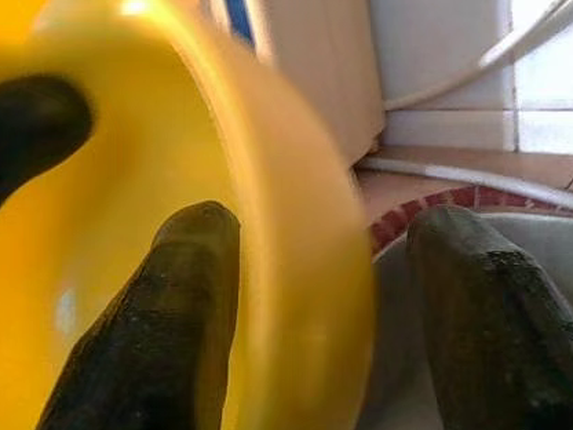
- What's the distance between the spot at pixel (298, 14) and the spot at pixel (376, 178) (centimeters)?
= 15.4
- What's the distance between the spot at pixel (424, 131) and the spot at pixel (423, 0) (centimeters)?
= 11.5
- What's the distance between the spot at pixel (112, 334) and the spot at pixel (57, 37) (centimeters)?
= 8.3
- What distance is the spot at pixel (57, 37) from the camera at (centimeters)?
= 12.0
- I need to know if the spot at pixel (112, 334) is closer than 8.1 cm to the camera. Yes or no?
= yes
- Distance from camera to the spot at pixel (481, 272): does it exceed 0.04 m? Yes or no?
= yes
